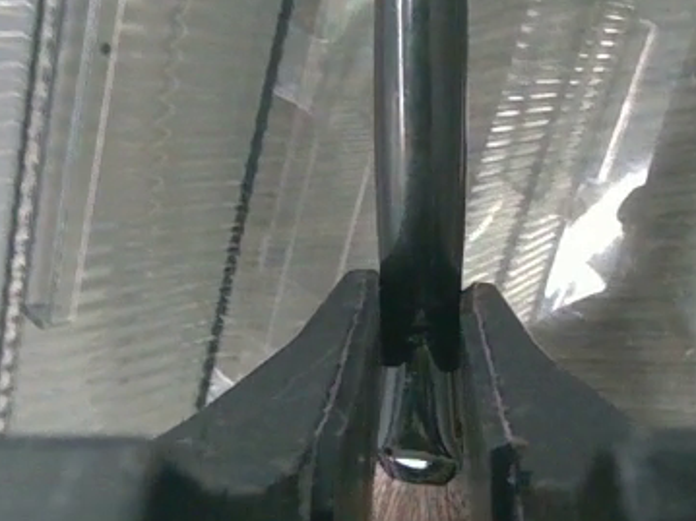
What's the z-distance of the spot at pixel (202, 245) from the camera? About 18.3cm
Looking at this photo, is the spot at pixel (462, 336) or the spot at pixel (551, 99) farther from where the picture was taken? The spot at pixel (551, 99)
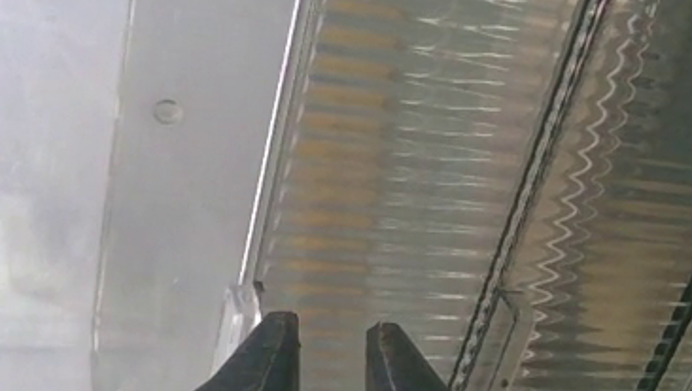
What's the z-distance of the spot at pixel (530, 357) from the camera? About 17.1cm
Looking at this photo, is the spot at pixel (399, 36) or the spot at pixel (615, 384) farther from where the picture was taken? The spot at pixel (615, 384)
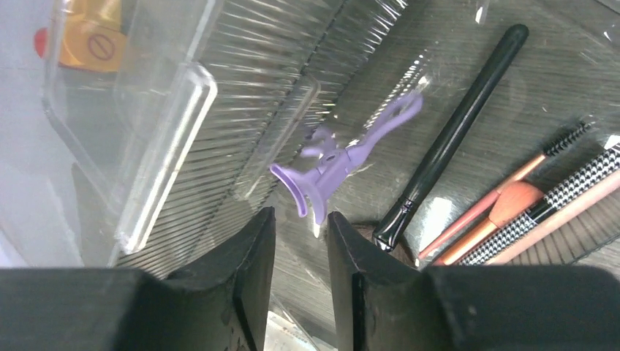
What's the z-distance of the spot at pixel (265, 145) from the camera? About 13.3cm
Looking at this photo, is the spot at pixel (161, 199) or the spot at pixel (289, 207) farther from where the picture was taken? The spot at pixel (289, 207)
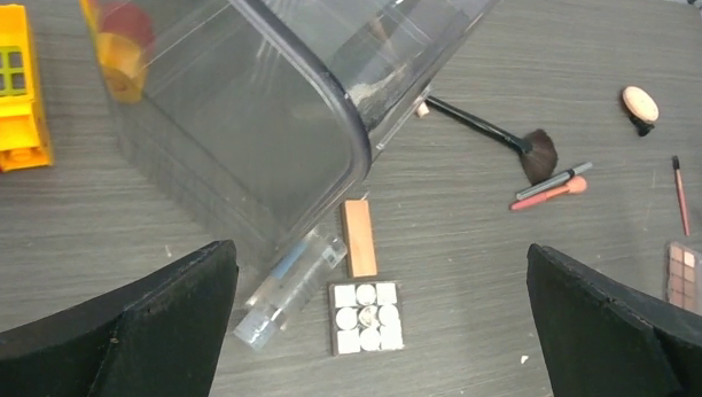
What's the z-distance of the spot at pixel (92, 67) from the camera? About 46.2cm
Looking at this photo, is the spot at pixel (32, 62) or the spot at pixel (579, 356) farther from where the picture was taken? The spot at pixel (32, 62)
